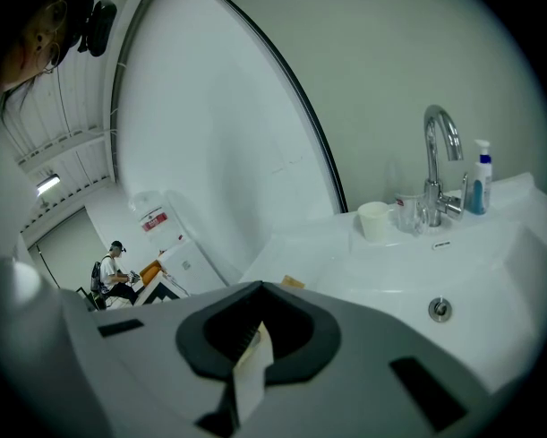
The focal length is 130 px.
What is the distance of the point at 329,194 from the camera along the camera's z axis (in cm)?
39.3

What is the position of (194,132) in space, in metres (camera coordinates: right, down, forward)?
(-0.341, -0.378, 0.476)

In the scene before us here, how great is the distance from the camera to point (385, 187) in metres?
0.40

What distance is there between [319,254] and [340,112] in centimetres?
46.5

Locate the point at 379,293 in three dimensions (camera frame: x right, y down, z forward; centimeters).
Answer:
(18.4, 12.9, 18.4)

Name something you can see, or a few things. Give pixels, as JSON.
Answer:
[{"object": "blue pump bottle", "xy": [475, 182]}]

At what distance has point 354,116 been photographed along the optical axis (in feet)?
1.13

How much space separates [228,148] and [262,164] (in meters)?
0.15

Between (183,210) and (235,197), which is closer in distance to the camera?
(235,197)

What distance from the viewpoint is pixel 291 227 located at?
46.7 cm

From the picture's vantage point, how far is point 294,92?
34.5 centimetres

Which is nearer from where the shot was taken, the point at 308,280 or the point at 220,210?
the point at 308,280

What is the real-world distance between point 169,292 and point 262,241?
477 mm

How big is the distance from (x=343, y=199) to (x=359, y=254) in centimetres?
28.3

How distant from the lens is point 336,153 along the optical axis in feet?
1.42

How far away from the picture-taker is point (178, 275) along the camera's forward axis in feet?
2.61

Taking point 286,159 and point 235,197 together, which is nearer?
point 286,159

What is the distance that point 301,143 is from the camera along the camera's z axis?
341 mm
